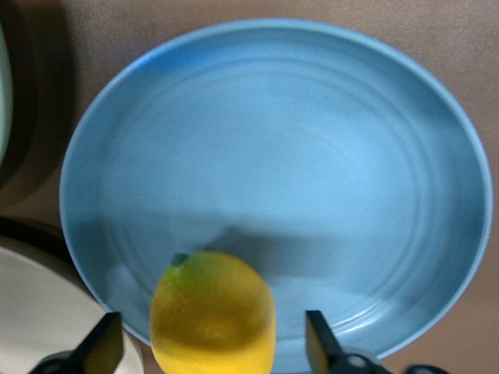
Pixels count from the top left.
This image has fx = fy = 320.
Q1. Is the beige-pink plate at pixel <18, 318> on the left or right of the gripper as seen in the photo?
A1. Left, I think.

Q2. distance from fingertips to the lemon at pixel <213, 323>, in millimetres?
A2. About 20 mm straight-line.

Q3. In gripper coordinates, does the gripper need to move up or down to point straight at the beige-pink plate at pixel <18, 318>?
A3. Go down.

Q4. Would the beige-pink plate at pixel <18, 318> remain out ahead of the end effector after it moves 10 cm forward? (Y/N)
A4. N

